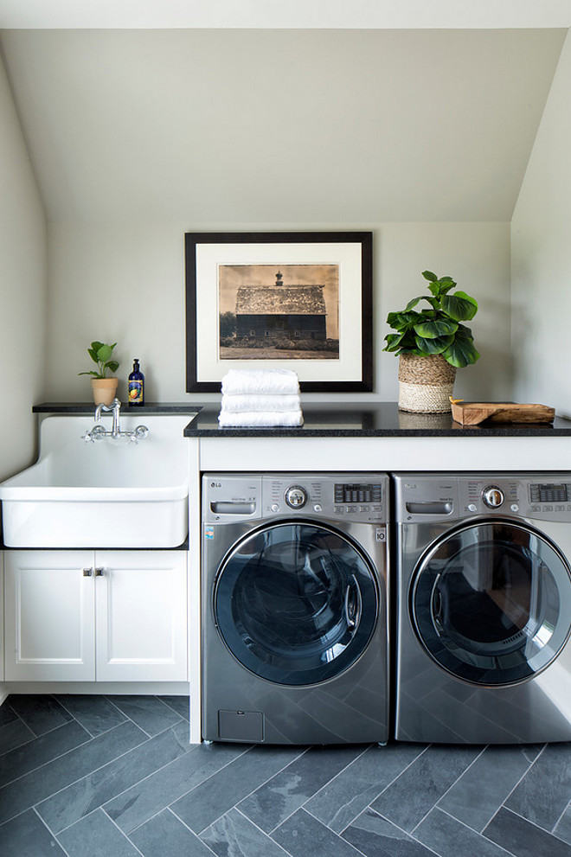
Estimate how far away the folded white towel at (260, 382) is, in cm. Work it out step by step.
Endpoints: (221, 383), (299, 383)
True span ≈ 26.0 cm
Span in pixels = 299 - 221 = 78 px
Focal length ≈ 570 px
Depth = focal length * true span / span in pixels = 570 * 26.0 / 78 = 190.0 cm
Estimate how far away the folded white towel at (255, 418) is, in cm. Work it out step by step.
Endpoints: (218, 419), (303, 418)
True span ≈ 28.2 cm
Span in pixels = sqrt((303 - 218)^2 + (419 - 418)^2) = 85 px
Depth = focal length * true span / span in pixels = 570 * 28.2 / 85 = 189.1 cm
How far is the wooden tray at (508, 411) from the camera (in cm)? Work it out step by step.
Endpoints: (451, 410), (554, 418)
True span ≈ 35.6 cm
Span in pixels = sqrt((554 - 451)^2 + (418 - 410)^2) = 103 px
Depth = focal length * true span / span in pixels = 570 * 35.6 / 103 = 197.0 cm
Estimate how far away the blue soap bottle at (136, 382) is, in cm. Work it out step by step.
Endpoints: (136, 358), (136, 405)
True span ≈ 21.4 cm
Span in pixels = 405 - 358 = 47 px
Depth = focal length * true span / span in pixels = 570 * 21.4 / 47 = 259.5 cm
